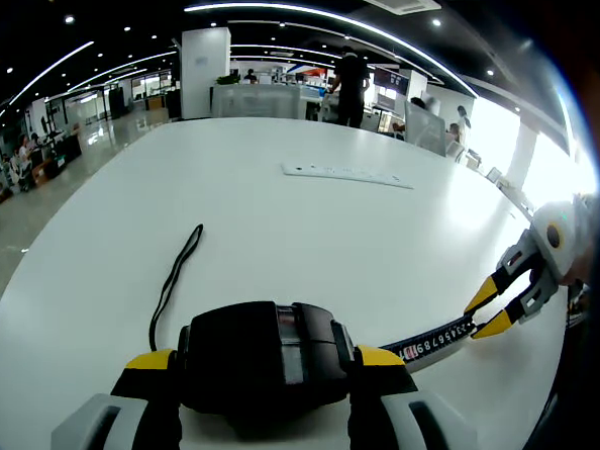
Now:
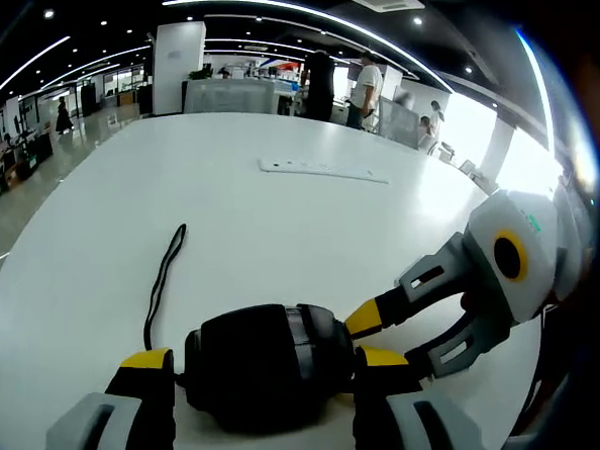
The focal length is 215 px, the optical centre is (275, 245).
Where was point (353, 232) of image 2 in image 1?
[374, 237]
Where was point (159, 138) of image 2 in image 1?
[184, 141]
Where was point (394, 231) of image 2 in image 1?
[418, 238]
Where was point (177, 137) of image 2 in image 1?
[202, 140]
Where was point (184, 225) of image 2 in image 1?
[201, 225]
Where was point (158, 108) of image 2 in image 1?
[186, 113]
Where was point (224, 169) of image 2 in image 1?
[247, 172]
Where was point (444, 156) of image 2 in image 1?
[472, 163]
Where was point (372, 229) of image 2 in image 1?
[394, 235]
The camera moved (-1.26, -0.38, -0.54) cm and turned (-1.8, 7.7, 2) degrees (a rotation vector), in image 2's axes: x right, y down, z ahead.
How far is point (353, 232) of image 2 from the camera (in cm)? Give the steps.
In image 1: (374, 237)
Lens distortion: too large to triangulate
Estimated depth ≈ 26.7 cm
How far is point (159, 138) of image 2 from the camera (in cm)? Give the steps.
In image 1: (184, 141)
Lens distortion: too large to triangulate
Estimated depth ≈ 44.3 cm
